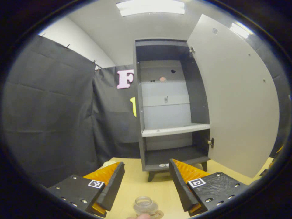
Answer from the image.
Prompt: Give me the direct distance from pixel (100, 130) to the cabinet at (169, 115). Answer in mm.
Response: Close to 798 millimetres.

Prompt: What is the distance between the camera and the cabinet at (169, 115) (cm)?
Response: Estimated at 70.5 centimetres.

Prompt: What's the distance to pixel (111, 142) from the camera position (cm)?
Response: Its depth is about 99.8 centimetres.

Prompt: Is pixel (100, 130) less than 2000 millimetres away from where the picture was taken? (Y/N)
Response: Y

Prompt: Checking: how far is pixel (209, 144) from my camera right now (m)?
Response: Its depth is about 0.412 metres.

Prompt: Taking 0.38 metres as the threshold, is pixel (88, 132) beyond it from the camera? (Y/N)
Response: Y

